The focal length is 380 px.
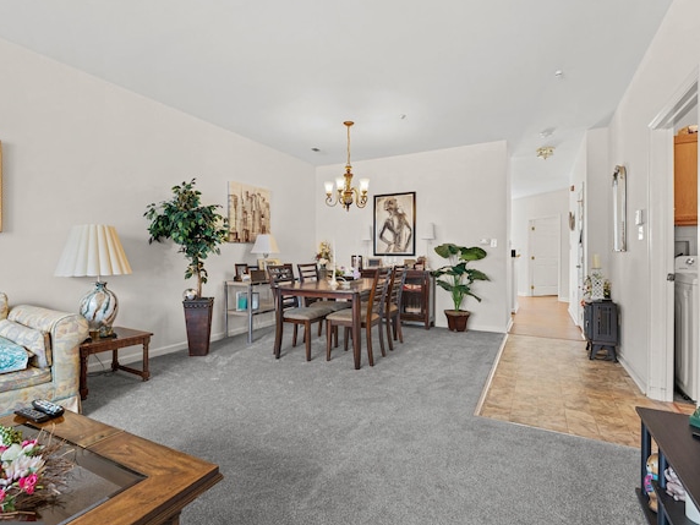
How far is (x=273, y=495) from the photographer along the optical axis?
5.49 feet

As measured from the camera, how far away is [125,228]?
3.67 metres

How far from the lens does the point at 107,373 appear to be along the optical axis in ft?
11.0

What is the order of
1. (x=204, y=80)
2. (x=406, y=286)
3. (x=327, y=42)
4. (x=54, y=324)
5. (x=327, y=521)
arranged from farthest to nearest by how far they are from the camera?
(x=406, y=286) > (x=204, y=80) > (x=327, y=42) > (x=54, y=324) > (x=327, y=521)

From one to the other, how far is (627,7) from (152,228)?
4138 millimetres

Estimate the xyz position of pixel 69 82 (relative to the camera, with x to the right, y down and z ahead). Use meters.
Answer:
(-2.42, -1.55, 3.20)

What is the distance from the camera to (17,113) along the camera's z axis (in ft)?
9.49

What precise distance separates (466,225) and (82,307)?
15.5ft

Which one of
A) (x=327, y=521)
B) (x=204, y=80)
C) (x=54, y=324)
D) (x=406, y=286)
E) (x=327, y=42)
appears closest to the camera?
(x=327, y=521)

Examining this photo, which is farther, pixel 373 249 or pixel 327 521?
pixel 373 249

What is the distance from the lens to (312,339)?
4.63 meters

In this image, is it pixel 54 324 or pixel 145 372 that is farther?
pixel 145 372

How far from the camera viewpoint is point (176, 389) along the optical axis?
2962mm

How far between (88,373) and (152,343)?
2.23ft

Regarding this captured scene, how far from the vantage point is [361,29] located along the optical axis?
106 inches

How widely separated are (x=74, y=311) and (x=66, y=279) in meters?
0.29

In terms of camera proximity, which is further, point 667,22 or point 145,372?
point 145,372

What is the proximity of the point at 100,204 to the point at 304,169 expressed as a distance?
3.43 meters

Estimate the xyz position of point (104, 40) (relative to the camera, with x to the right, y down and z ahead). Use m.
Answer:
(-1.85, -1.67, 2.81)

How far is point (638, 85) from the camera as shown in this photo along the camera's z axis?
330 cm

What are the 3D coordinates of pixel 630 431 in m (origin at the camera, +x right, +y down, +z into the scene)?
(1.68, 1.01, 2.33)

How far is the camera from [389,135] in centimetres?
501

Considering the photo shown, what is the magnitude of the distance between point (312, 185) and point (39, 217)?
4.15 m
